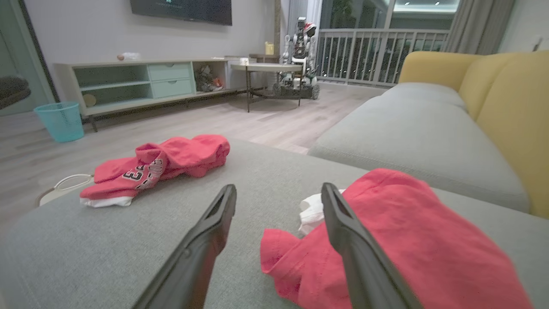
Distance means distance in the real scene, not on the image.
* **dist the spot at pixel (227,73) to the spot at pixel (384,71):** 2.60 metres.
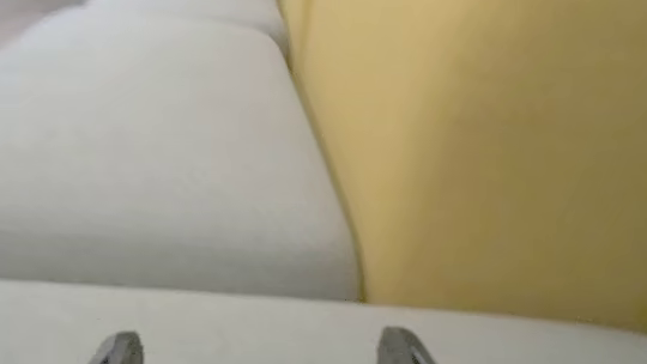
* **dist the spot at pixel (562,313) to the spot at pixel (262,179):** 0.34 metres.
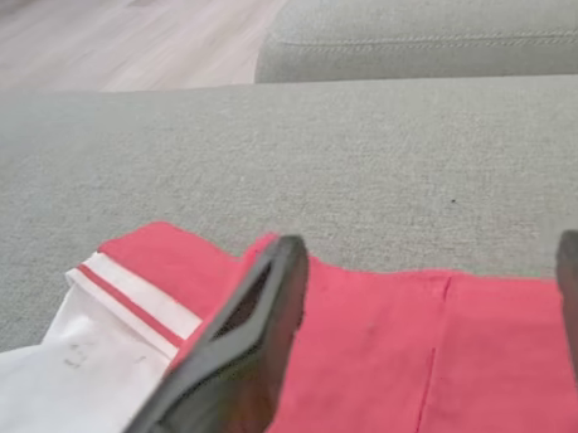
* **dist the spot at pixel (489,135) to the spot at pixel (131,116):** 0.26 metres.
